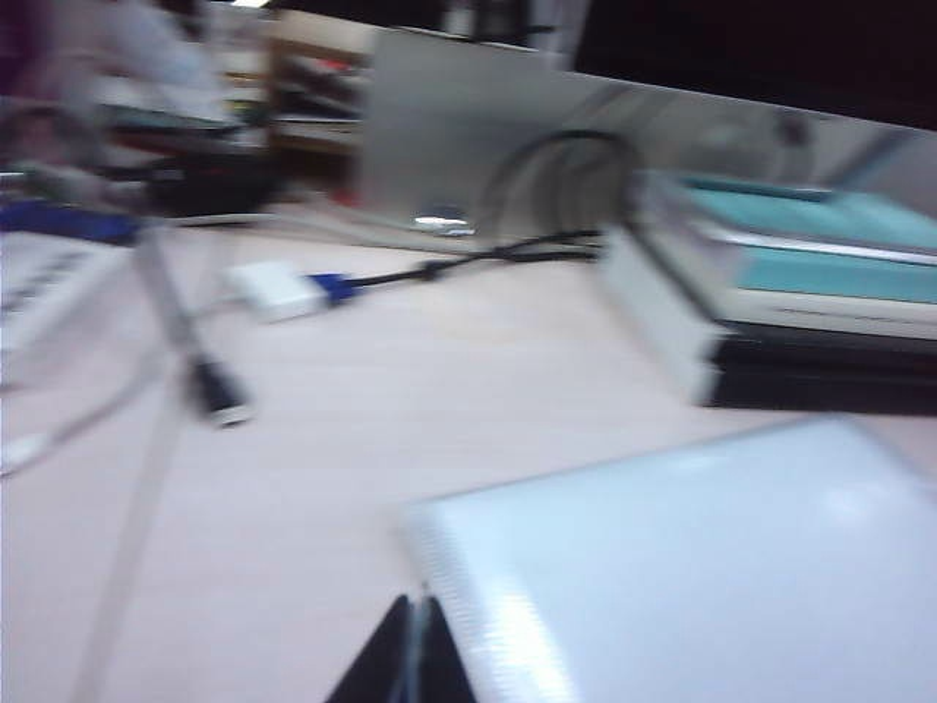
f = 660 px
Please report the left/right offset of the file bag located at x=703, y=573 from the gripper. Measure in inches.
right 4.5 inches
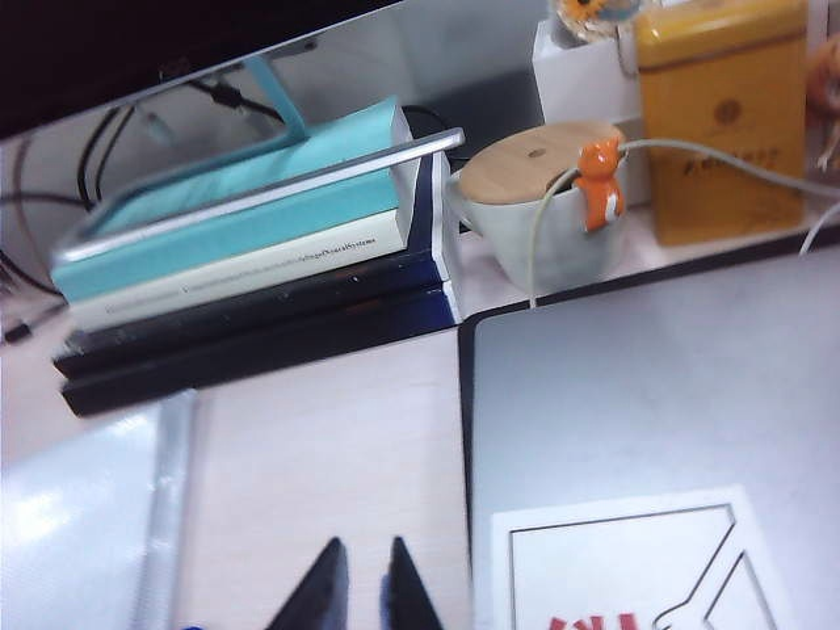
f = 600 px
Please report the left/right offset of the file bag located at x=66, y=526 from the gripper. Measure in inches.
left 7.9 inches
